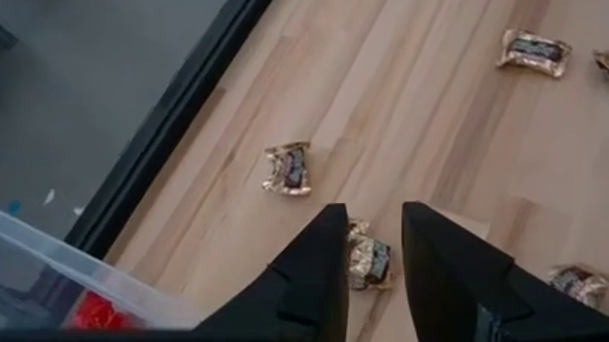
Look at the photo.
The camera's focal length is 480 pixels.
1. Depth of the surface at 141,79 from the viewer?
196.6 cm.
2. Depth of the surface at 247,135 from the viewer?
44.3 cm.
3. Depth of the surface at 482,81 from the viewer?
37.6 cm.
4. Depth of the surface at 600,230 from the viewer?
29.8 cm.
